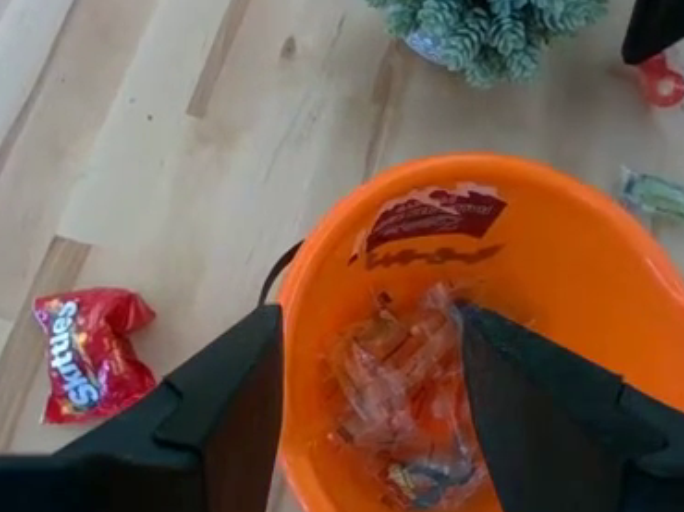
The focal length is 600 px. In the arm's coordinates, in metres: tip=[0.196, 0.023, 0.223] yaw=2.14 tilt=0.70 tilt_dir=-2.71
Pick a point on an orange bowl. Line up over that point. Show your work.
Orange bowl: at (474, 220)
Where the gripper would land: (295, 406)
Offset right in the image ≈ 0.074 m
Offset up in the image ≈ 0.074 m
Image right, in the arm's axes = (cos(yaw), sin(yaw)) = (cos(2.14), sin(2.14)) = (-0.539, 0.842)
Image up, in the arm's axes = (-sin(yaw), cos(yaw)) = (-0.842, -0.539)
Move = offset right × image right + offset up × image up = 0.074 × (-0.539, 0.842) + 0.074 × (-0.842, -0.539) = (-0.102, 0.022) m
Goal = tip + move = (0.196, 0.023) + (-0.102, 0.022) = (0.094, 0.045) m
Length of the move = √((-0.102)² + 0.022²) = 0.104 m
Already lined up (within 0.02 m)? 0.104 ≥ 0.02, so no
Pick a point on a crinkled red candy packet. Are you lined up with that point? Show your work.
Crinkled red candy packet: at (100, 377)
Where the gripper would land: (295, 406)
Offset right in the image ≈ -0.100 m
Offset up in the image ≈ 0.011 m
Image right, in the arm's axes = (cos(yaw), sin(yaw)) = (cos(2.14), sin(2.14)) = (-0.539, 0.842)
Image up, in the arm's axes = (-sin(yaw), cos(yaw)) = (-0.842, -0.539)
Move = offset right × image right + offset up × image up = -0.100 × (-0.539, 0.842) + 0.011 × (-0.842, -0.539) = (0.045, -0.090) m
Goal = tip + move = (0.196, 0.023) + (0.045, -0.090) = (0.241, -0.067) m
Length of the move = √(0.045² + (-0.090)²) = 0.101 m
Lined up (within 0.02 m)? 0.101 ≥ 0.02, so no
